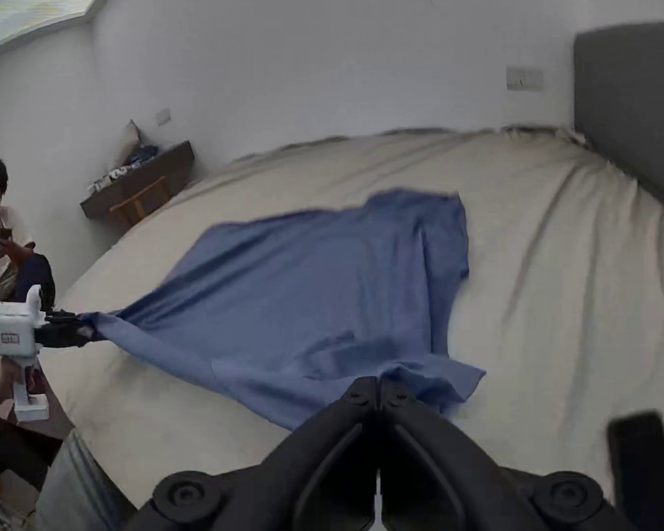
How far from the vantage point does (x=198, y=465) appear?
239 millimetres

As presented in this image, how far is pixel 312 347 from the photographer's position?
0.32m

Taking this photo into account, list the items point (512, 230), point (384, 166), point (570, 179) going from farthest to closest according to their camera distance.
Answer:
point (384, 166)
point (570, 179)
point (512, 230)

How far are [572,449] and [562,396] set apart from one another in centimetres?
5.8

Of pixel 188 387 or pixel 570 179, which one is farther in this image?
pixel 570 179

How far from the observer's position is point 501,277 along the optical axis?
33.6cm

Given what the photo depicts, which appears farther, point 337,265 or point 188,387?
point 337,265

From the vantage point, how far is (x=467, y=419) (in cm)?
21.1

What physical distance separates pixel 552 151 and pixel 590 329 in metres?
0.80

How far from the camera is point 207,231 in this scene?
736 mm

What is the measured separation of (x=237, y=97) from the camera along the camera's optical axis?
1370 mm

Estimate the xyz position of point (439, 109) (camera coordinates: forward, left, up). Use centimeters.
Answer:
(108.6, -47.1, 73.4)

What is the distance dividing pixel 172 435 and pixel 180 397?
5.7cm

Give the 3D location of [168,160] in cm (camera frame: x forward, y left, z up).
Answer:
(155.3, 109.1, 67.3)

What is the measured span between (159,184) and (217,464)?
1.74m

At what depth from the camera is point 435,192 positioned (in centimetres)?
59.6

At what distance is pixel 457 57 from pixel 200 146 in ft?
5.34

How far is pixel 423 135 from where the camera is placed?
3.507ft

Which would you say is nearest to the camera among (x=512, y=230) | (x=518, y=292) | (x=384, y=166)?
(x=518, y=292)

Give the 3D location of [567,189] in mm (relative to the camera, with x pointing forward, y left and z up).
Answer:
(471, -544, 185)

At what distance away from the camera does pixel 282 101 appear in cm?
131.4

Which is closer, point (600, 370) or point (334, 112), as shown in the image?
point (600, 370)

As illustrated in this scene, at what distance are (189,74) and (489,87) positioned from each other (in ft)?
5.61
